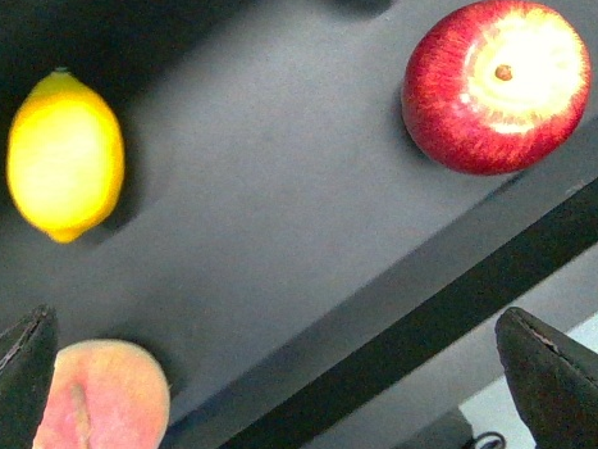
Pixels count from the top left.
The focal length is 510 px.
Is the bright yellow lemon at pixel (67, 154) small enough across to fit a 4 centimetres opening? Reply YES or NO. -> NO
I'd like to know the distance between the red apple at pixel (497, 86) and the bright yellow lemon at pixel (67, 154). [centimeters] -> 21.3 centimetres
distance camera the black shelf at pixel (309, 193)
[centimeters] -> 31.0 centimetres
